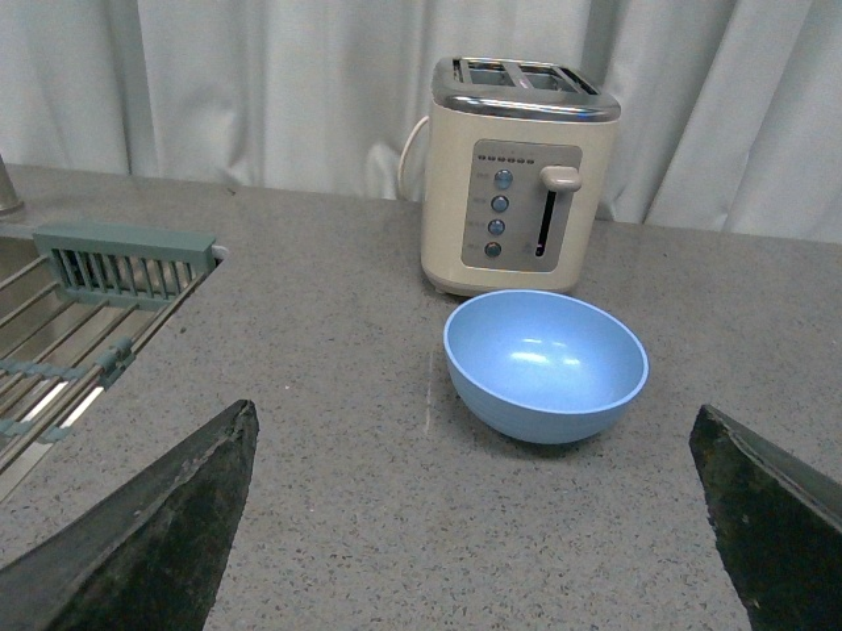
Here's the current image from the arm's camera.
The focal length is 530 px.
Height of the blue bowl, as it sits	58 mm.
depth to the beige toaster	413 mm.
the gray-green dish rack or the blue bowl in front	The blue bowl.
